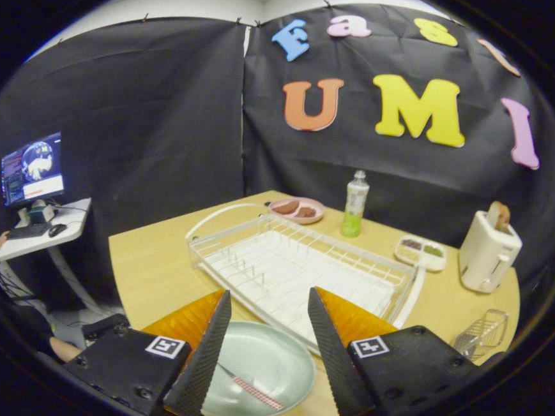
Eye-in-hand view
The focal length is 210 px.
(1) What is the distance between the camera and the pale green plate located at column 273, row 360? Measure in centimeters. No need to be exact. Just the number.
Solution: 20
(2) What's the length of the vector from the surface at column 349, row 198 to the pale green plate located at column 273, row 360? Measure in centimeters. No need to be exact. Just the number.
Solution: 48
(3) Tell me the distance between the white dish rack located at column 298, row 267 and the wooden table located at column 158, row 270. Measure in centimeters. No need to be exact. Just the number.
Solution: 31
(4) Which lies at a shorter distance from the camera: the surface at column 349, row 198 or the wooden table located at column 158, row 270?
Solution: wooden table located at column 158, row 270
